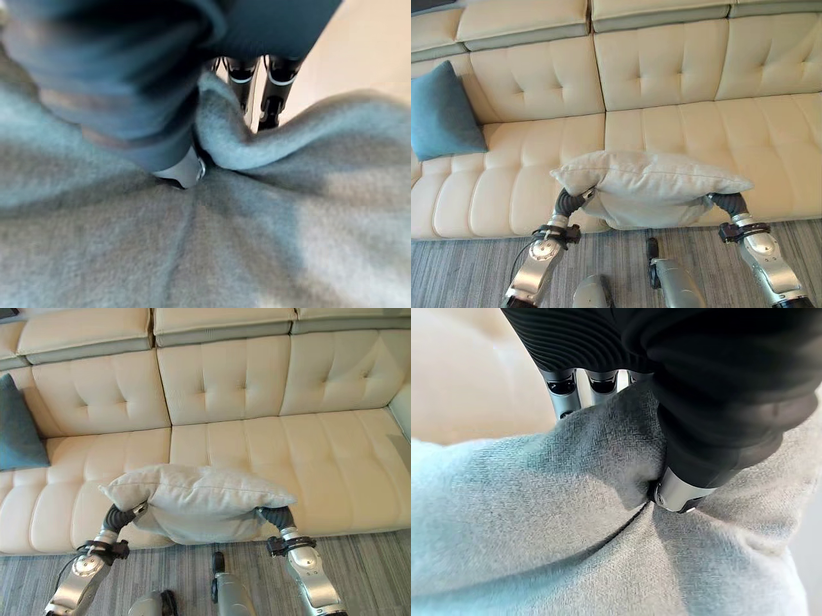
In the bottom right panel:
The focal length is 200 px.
<question>Give me the range from the camera to the point at 734,504.</question>
<answer>0.092 m</answer>
<question>Find the depth of the point at 528,557.</question>
<answer>0.084 m</answer>
<question>What distance separates the point at 705,518 from the camera?</question>
<answer>0.096 m</answer>
<question>Tell me the distance from the viewpoint to the point at 424,535.</question>
<answer>0.082 m</answer>
<question>what is distance of the point at 738,568 to the camera</question>
<answer>0.089 m</answer>
<question>What distance is the point at 653,481 from the camera at?</question>
<answer>0.089 m</answer>
